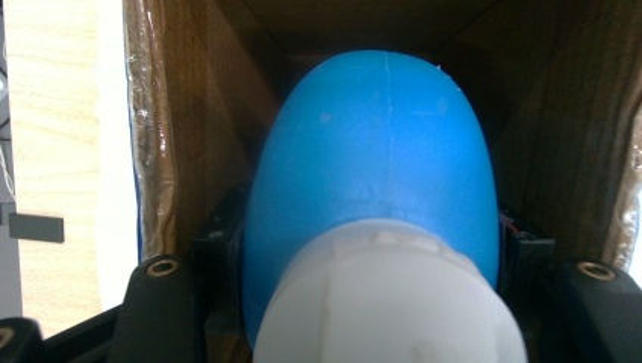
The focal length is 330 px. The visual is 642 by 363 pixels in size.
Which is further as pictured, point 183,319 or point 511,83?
point 511,83

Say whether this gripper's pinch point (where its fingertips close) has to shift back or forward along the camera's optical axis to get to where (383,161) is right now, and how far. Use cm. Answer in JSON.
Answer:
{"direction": "back", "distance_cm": 4.8}

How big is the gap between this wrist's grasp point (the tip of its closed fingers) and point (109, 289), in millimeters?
254

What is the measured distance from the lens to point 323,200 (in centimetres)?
6.5

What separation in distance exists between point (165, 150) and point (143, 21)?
0.03 meters

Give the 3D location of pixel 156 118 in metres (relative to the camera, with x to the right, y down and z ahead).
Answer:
(-0.034, -0.013, 0.068)

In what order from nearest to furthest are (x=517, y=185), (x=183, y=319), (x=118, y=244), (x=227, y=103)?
1. (x=183, y=319)
2. (x=517, y=185)
3. (x=227, y=103)
4. (x=118, y=244)

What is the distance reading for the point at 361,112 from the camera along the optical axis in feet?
0.23

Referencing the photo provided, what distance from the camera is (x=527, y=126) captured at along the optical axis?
3.71 inches

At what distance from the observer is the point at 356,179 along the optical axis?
0.07 m

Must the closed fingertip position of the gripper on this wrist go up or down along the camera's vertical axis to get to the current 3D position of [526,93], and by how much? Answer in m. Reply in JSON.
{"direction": "up", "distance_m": 0.034}

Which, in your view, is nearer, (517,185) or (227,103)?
(517,185)

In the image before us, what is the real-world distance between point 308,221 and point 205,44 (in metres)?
0.06

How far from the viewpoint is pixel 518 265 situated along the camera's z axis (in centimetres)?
6.7

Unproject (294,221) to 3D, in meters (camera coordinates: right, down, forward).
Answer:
(-0.005, 0.008, 0.066)

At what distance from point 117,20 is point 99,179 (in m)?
0.12

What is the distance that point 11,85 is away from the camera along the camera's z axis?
25.3cm

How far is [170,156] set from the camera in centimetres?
7.2

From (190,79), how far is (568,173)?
0.09m

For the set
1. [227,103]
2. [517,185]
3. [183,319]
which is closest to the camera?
[183,319]

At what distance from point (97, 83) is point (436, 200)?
27.6 centimetres

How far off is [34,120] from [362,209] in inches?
12.07

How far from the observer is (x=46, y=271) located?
0.902 ft

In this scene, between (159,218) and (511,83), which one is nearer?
(159,218)

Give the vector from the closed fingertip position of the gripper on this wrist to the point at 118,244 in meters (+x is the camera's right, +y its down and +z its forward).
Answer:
(-0.171, 0.042, 0.146)

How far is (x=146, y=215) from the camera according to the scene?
71 millimetres

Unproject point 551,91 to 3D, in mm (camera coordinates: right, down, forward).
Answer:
(60, -24, 85)
